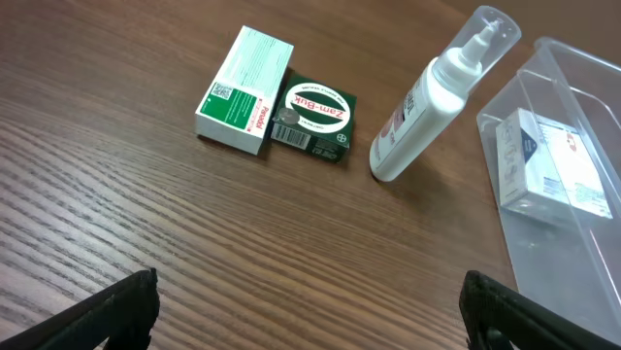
Should the operator aim the camera further right or left to frame the container at pixel column 564, row 87 in the middle?

right

If the gripper pushed the white spray bottle at pixel column 437, row 97 sideways away from itself, which way would the white spray bottle at pixel column 437, row 97 slide, right or left, from the camera's view?

right

If you guide a person facing the camera toward the white spray bottle at pixel column 437, row 97 by clock directions, with 12 straight ahead, is it closer to 9 o'clock or 3 o'clock?

9 o'clock

